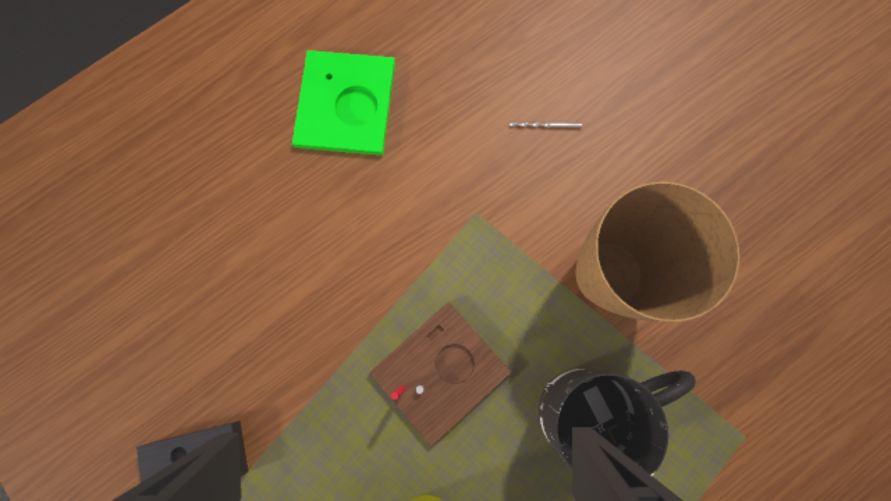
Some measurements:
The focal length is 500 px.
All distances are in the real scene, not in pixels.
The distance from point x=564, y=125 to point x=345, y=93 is 202 mm.
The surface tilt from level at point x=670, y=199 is 86 deg.
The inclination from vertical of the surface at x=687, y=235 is 6 deg.
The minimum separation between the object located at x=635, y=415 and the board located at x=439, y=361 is 31 mm.
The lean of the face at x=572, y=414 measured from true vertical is 90 deg.
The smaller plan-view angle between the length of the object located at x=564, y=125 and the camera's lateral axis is 2 deg.
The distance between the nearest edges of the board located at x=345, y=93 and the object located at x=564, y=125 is 112 mm.
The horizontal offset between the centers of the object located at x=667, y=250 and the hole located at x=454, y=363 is 151 mm.
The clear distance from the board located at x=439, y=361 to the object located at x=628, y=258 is 87 mm.
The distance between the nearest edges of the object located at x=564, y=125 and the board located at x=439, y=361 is 168 mm.
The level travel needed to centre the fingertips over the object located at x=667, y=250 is 164 mm.
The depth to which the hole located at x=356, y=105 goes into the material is 7 mm.
